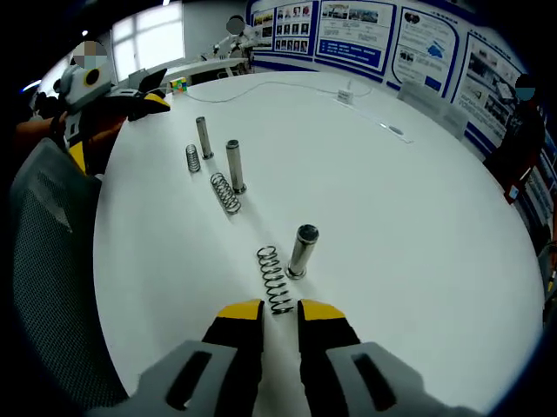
Tell which is farther away: the point at (325, 194) or the point at (385, 253). -> I think the point at (325, 194).
Tell which is farther away: the point at (374, 155) or the white table located at (409, 218). -> I think the point at (374, 155).
Tell which is farther away: the point at (275, 262) or the point at (380, 127). -> I think the point at (380, 127).
Tell which is farther away: the point at (366, 327) or the point at (245, 63). -> I think the point at (245, 63).
